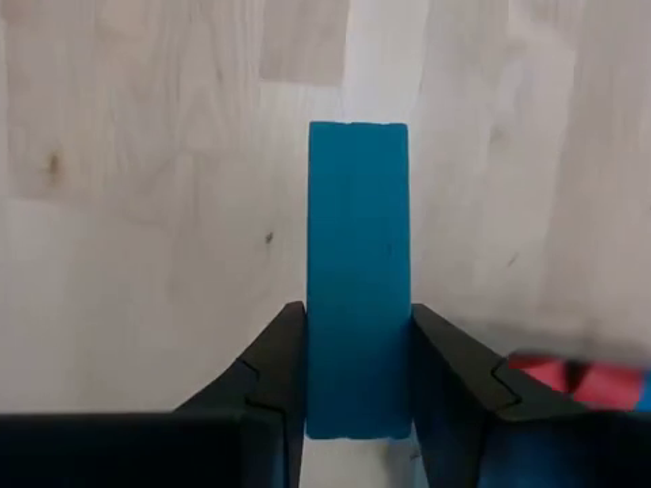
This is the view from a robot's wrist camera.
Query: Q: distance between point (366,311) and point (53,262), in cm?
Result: About 23.3 cm.
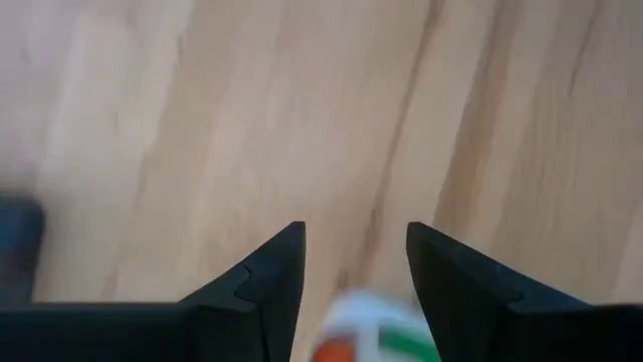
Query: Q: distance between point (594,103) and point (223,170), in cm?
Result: About 28.9 cm.
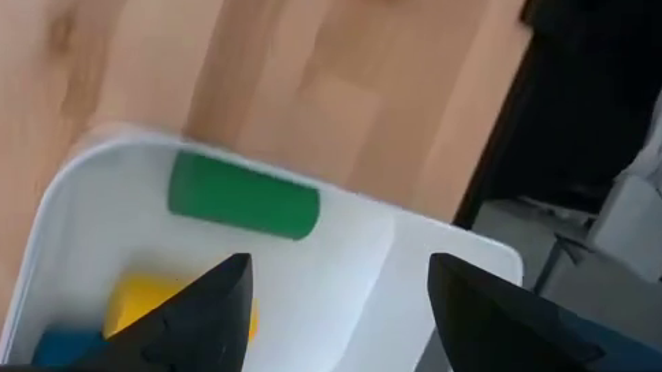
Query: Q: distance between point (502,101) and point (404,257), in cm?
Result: About 11.7 cm.
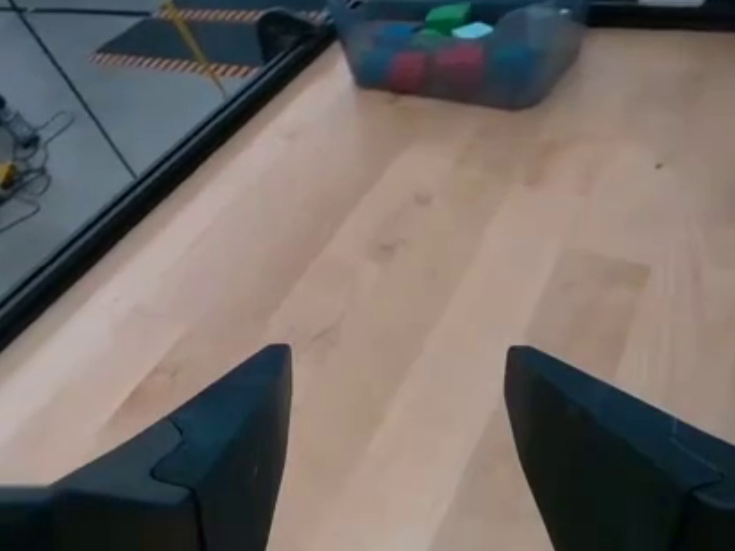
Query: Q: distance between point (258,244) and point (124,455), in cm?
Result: About 34.2 cm.
